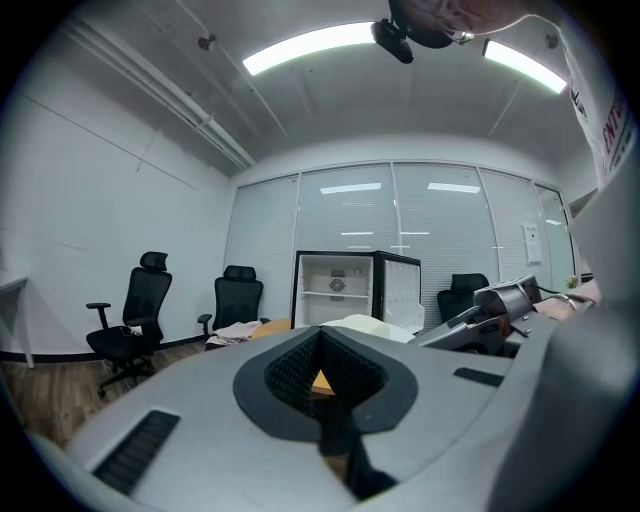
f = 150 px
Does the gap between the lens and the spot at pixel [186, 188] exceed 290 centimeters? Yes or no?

no

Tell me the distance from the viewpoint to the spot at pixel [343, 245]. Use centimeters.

approx. 143.4 centimeters

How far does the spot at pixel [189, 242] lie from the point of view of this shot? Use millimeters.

approx. 1539 millimeters

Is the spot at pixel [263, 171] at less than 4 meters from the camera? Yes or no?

yes

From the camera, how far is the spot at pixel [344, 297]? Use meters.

approx. 0.870 meters

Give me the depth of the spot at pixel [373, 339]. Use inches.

approx. 3.2 inches

